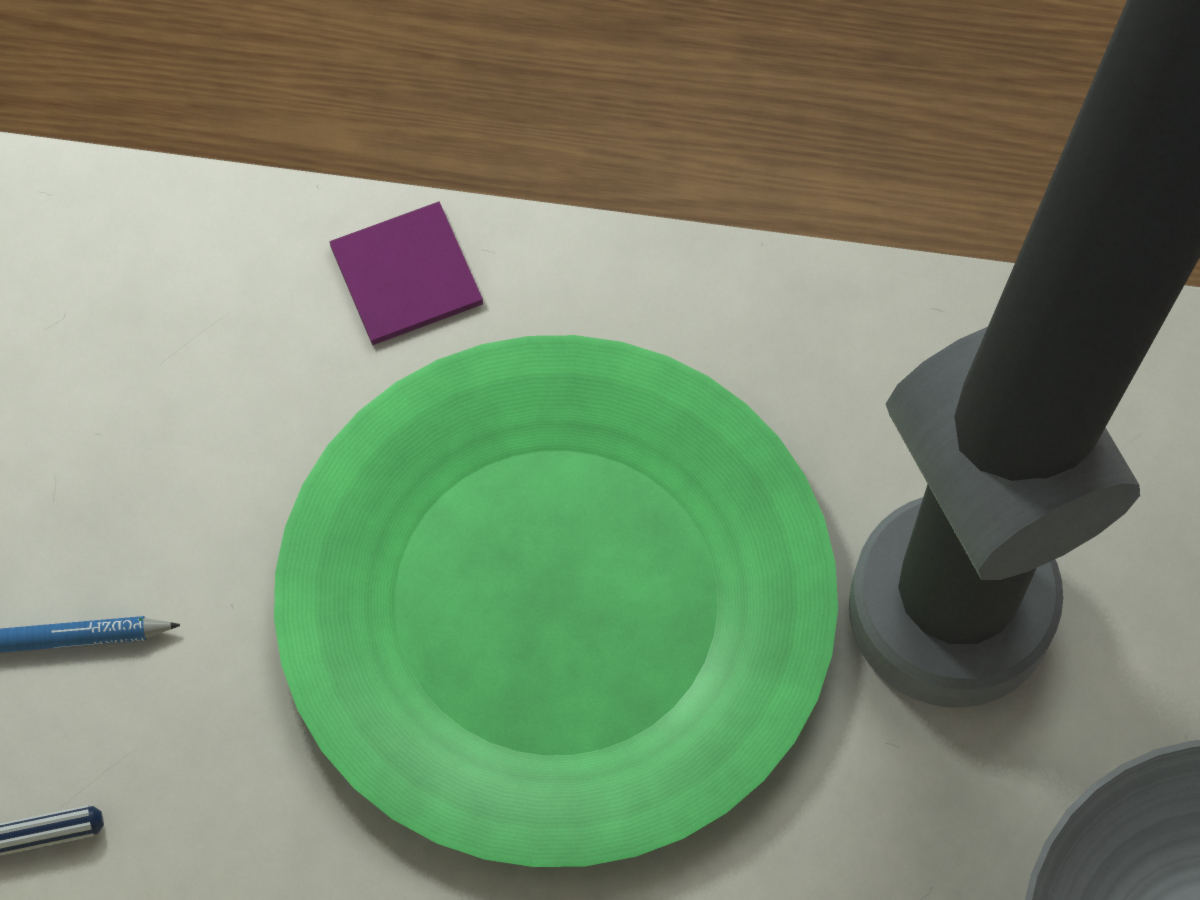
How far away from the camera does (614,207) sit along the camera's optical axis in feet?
6.934

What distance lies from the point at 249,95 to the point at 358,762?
101.0 cm

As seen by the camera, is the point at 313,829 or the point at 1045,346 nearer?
the point at 1045,346

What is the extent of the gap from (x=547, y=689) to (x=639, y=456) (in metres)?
0.124

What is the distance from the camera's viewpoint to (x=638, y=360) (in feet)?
4.339

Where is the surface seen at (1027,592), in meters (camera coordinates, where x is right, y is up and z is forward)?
(0.196, -0.065, 1.258)

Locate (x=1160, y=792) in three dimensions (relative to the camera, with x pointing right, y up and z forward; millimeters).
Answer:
(252, -154, 1232)

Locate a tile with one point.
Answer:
(406, 273)

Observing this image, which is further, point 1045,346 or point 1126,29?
point 1045,346

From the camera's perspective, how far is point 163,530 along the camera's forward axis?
1304mm

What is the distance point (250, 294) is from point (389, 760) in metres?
0.253

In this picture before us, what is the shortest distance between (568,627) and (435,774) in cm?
9.5

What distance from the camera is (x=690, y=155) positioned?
213.1cm

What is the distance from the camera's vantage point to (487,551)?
1297 millimetres

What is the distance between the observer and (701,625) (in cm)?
128.4

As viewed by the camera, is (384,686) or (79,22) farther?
(79,22)

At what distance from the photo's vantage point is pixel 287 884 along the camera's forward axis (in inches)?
48.80

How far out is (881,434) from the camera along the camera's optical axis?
1.326 metres
